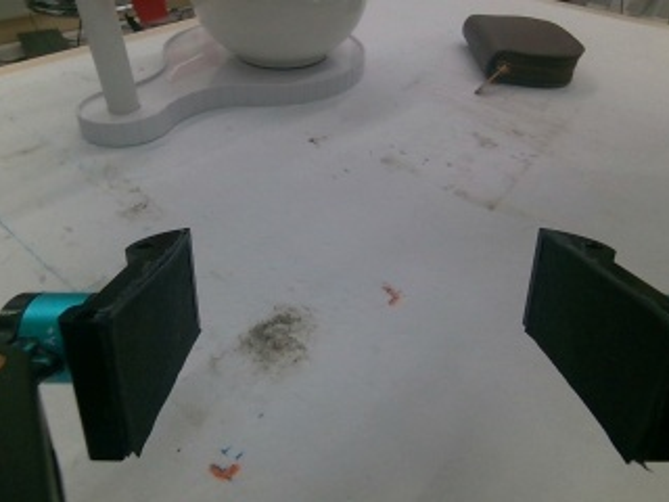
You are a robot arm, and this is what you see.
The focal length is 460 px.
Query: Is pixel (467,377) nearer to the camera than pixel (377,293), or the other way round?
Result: Pixel (467,377).
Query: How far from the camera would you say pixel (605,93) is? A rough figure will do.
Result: 39 cm.
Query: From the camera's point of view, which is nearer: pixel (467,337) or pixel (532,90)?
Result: Pixel (467,337).
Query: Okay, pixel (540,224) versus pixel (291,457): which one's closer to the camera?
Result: Pixel (291,457).
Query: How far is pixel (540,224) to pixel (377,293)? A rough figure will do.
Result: 11 cm.
